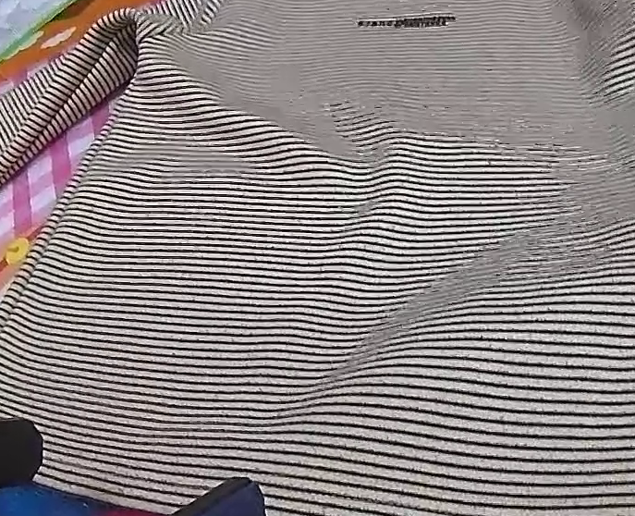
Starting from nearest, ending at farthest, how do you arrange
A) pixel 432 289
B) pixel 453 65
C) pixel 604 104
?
1. pixel 432 289
2. pixel 604 104
3. pixel 453 65

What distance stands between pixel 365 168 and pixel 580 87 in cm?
11.4

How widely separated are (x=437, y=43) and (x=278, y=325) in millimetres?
189

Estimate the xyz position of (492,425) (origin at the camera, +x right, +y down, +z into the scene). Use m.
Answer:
(0.055, 0.054, 0.213)

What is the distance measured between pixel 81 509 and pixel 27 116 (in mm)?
267

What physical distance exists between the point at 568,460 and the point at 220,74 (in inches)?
11.37

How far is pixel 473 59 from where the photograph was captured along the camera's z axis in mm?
350

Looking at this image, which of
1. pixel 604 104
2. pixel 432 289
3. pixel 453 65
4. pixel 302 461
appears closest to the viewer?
pixel 302 461

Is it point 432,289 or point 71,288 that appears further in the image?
point 71,288

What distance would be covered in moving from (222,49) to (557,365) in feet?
0.92

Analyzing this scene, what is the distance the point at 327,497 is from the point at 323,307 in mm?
80

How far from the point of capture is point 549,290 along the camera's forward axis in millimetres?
242

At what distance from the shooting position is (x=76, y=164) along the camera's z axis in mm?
396

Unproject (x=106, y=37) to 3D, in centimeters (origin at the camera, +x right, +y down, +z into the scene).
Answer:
(-14.2, -14.2, 42.3)

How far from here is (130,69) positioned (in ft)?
1.41

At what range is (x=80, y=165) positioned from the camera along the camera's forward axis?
37.3cm

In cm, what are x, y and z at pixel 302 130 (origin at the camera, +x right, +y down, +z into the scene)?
(-0.9, -6.3, 34.3)

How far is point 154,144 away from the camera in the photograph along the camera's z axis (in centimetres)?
36.5

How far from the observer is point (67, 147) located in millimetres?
409

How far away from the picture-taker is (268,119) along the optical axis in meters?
0.35

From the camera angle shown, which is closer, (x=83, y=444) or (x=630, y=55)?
(x=83, y=444)

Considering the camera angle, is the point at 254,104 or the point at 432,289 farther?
the point at 254,104

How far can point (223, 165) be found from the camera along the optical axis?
1.122 ft
